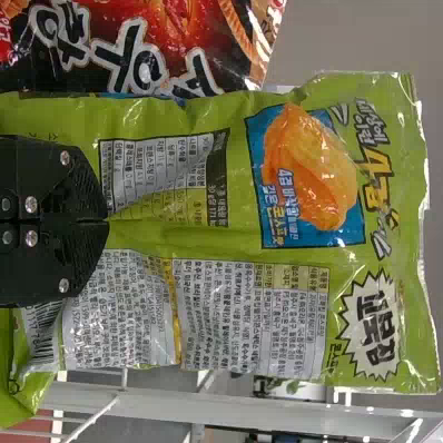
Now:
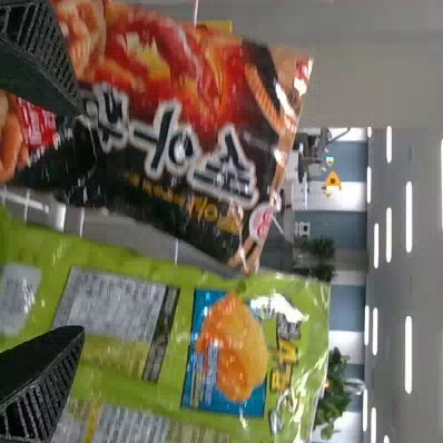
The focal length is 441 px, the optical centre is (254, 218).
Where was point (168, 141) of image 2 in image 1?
[133, 62]
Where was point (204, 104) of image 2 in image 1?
[171, 23]
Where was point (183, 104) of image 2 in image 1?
[148, 21]
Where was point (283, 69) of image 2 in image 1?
out of view
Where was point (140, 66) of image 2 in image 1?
out of view
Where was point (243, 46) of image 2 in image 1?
out of view
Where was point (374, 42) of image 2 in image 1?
[353, 0]
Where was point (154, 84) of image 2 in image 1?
out of view
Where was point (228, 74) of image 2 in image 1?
out of view
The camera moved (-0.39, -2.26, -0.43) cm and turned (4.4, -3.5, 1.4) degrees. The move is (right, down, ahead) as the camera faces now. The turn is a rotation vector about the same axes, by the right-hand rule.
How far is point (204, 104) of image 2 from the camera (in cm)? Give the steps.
In image 1: (171, 23)
Lens distortion: small
Corrected for the turn = (171, 23) rotated by (-4.4, 3.5, -1.4) degrees = (197, 66)
Parallax in y = 66 - 104 = -38 px
Pixels from centre = 66 - 218 = -152 px
Depth = (focal length * move down - pixels from centre * move ahead) / parallax = (441 * (-2.26) - (-152) * (-0.43)) / (-38) = (-996.66 - 65.36) / (-38) = -1062.02 / (-38) = 27.9 cm
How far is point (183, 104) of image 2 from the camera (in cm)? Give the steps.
In image 1: (148, 21)
Lens distortion: small
Corrected for the turn = (148, 21) rotated by (-4.4, 3.5, -1.4) degrees = (175, 65)
Parallax in y = 65 - 104 = -39 px
Pixels from centre = 65 - 218 = -153 px
Depth = (focal length * move down - pixels from centre * move ahead) / parallax = (441 * (-2.26) - (-153) * (-0.43)) / (-39) = (-996.66 - 65.79) / (-39) = -1062.45 / (-39) = 27.2 cm
